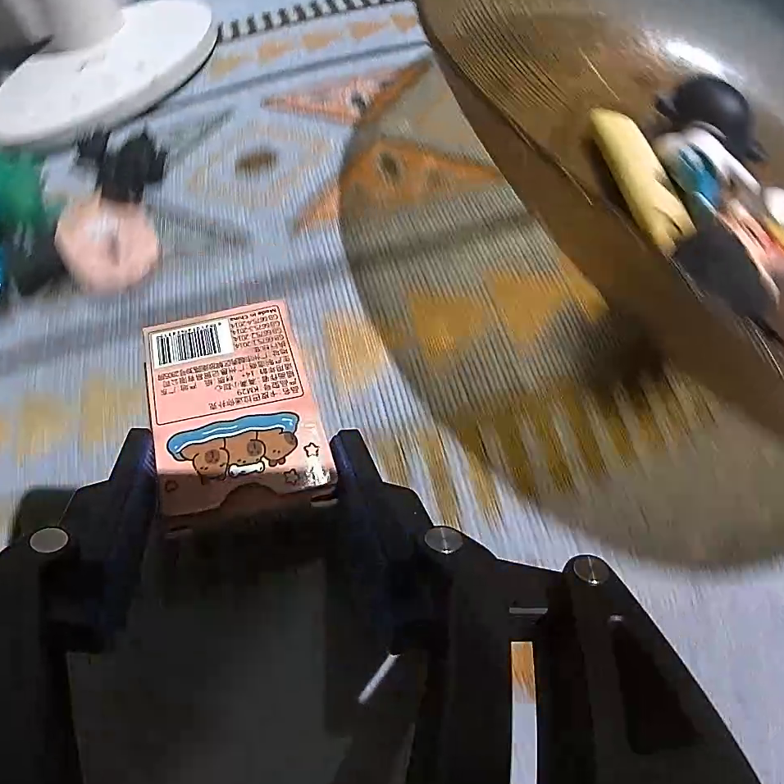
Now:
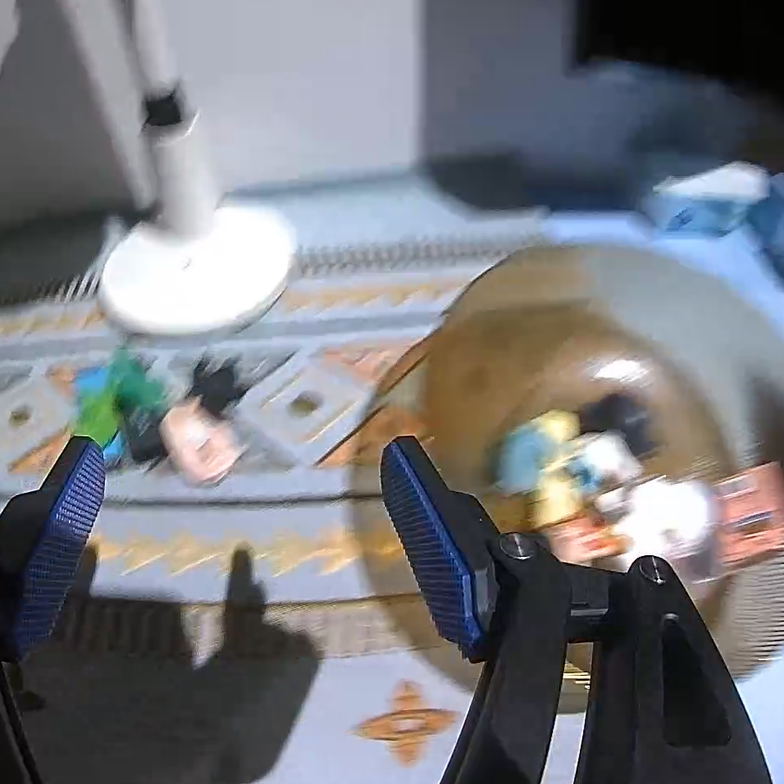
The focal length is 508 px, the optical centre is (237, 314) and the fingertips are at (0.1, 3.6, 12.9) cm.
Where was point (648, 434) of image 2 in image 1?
[752, 130]
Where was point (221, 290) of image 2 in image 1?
[127, 77]
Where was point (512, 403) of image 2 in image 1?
[559, 112]
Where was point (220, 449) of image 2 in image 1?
[138, 240]
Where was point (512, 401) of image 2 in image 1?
[558, 109]
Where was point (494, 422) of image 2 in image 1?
[543, 134]
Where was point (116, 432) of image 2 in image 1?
out of view
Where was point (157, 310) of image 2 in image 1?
[49, 119]
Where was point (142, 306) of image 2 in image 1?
[31, 121]
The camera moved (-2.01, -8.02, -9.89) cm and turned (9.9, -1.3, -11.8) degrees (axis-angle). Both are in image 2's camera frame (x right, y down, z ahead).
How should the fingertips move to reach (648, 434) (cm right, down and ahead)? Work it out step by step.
Match in image 1: (752, 130)
Lens distortion: too large to triangulate
Depth by eye ~ 21.0 cm
Right of the camera ~ 23.2 cm
Down from the camera ~ 6.7 cm
From the fingertips = (right, down, depth) - fingertips = (23.2, 6.7, 21.0) - (0.1, 3.6, 12.9) = (23.1, 3.1, 8.1) cm
Between the fingers? no
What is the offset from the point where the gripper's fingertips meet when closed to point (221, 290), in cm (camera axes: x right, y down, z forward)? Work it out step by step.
Match in image 1: (127, 77)
Lens distortion: too large to triangulate
Depth by eye ~ 37.3 cm
Right of the camera = (x - centre x) * depth / focal length = (221 - 237) * 37.3 / 508 = -1.2 cm
Down from the camera = (y - centre y) * depth / focal length = (290 - 314) * 37.3 / 508 = -1.8 cm
From the fingertips = (right, down, depth) - fingertips = (-1.2, -1.8, 37.3) - (0.1, 3.6, 12.9) = (-1.3, -5.4, 24.4) cm
Between the fingers? no
